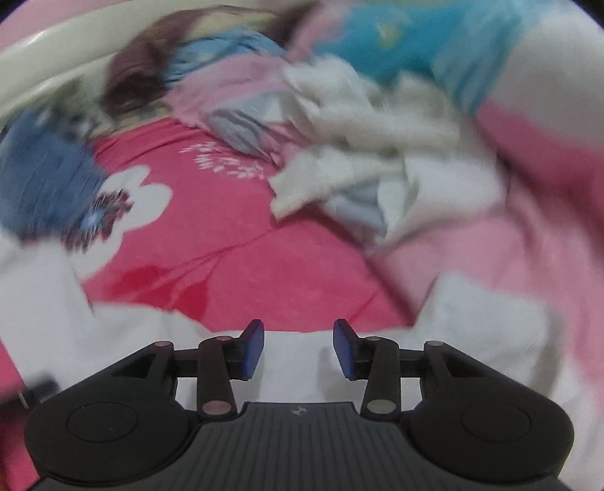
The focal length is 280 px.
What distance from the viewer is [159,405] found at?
5.3 cm

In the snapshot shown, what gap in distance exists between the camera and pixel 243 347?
97 millimetres

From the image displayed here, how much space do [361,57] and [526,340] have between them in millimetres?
481

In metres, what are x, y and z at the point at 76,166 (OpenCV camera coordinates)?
(-0.383, -0.157, 0.350)

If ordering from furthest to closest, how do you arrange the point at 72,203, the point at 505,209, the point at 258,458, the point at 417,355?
the point at 72,203
the point at 505,209
the point at 417,355
the point at 258,458

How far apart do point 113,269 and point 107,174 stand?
248 mm

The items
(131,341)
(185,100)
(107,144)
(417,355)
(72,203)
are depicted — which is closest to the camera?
(417,355)

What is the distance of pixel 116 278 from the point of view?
249 millimetres

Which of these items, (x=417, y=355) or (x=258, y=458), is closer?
(x=258, y=458)

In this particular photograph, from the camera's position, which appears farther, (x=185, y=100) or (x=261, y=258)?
(x=185, y=100)

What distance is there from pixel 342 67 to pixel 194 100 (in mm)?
402

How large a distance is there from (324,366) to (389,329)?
2.67 inches

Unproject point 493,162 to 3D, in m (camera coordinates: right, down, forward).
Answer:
(0.245, -0.121, 0.281)

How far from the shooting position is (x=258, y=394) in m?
0.163

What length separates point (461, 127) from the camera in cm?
27.3

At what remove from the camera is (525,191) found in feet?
0.842

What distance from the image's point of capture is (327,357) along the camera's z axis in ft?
0.605

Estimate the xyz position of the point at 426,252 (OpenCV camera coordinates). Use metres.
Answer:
(0.103, -0.005, 0.213)

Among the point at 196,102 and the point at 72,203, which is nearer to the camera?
the point at 72,203

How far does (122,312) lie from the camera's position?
207 mm

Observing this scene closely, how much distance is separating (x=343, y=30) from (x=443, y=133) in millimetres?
430

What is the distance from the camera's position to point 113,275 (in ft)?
0.826

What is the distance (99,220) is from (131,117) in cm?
43.5
